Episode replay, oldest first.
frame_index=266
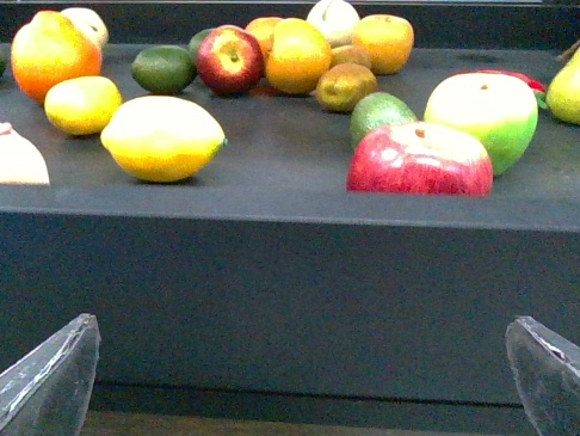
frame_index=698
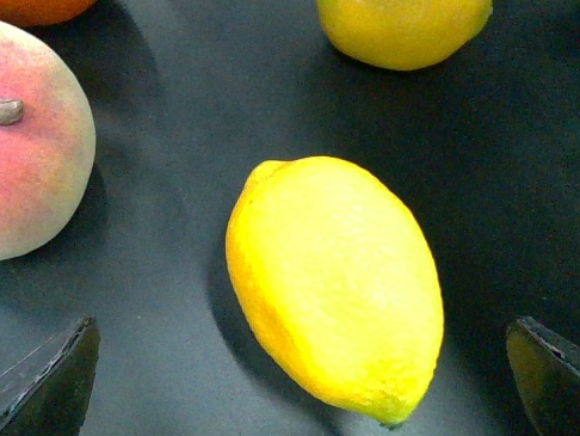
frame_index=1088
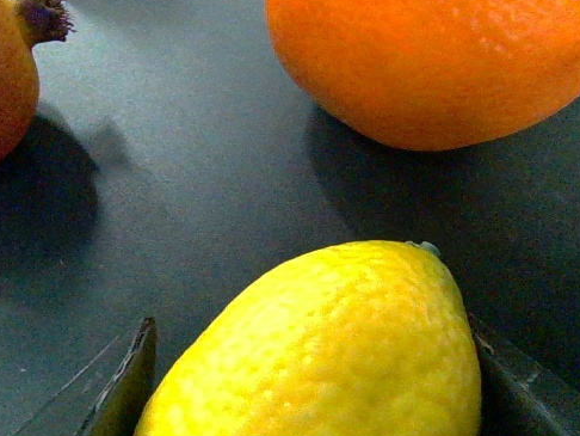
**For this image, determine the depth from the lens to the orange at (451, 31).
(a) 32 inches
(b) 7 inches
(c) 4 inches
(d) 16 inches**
(c)

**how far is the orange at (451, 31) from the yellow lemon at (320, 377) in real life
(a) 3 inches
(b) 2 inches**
(a)

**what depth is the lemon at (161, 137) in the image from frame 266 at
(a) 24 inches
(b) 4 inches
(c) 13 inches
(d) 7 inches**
(c)

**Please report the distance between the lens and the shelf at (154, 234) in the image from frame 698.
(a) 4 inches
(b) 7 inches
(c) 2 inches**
(b)

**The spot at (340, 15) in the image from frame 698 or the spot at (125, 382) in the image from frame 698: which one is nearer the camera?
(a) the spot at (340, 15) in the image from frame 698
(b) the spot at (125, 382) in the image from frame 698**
(b)

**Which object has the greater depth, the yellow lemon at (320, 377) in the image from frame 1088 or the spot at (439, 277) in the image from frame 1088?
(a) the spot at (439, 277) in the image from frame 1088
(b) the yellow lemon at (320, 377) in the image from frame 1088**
(a)

